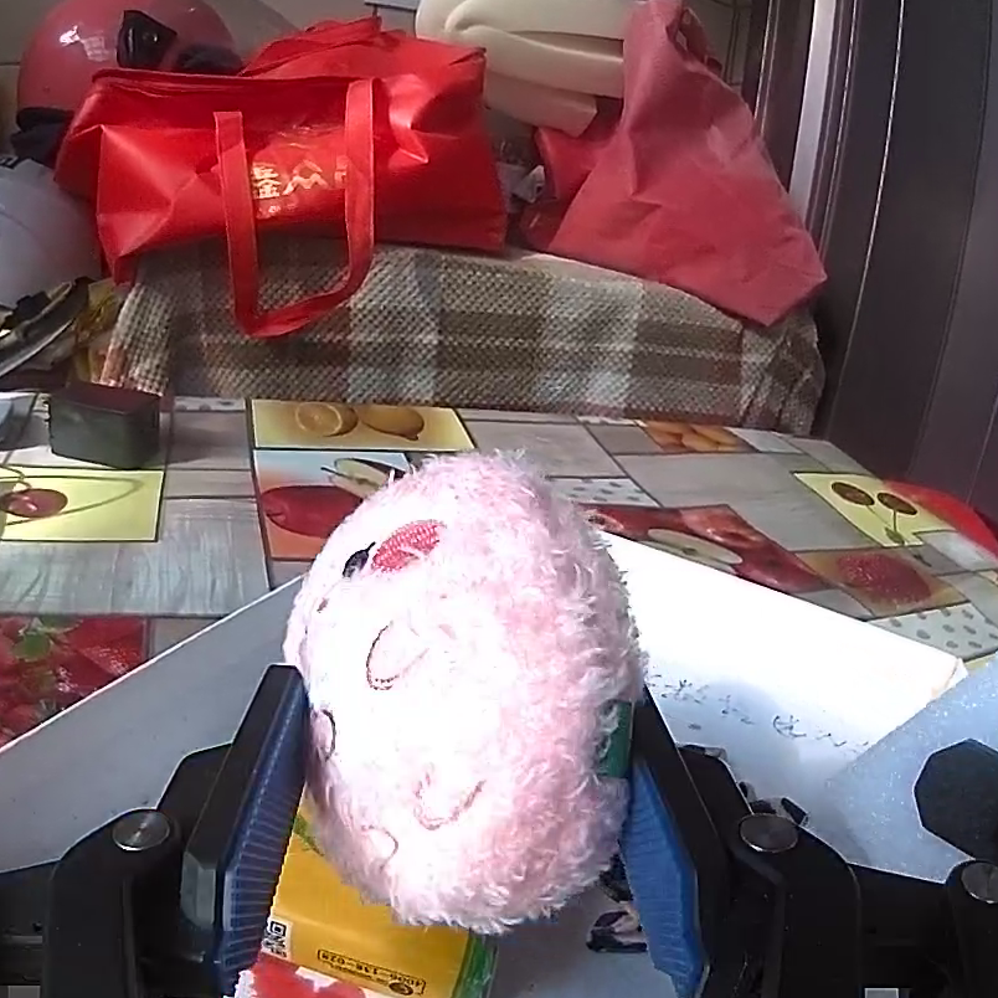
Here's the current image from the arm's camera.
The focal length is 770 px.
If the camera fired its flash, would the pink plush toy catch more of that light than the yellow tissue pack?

Yes.

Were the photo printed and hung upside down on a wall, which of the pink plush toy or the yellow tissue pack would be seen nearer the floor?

The pink plush toy.

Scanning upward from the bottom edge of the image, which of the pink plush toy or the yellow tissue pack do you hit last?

The pink plush toy.

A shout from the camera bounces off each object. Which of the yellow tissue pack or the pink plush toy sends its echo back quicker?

The pink plush toy.

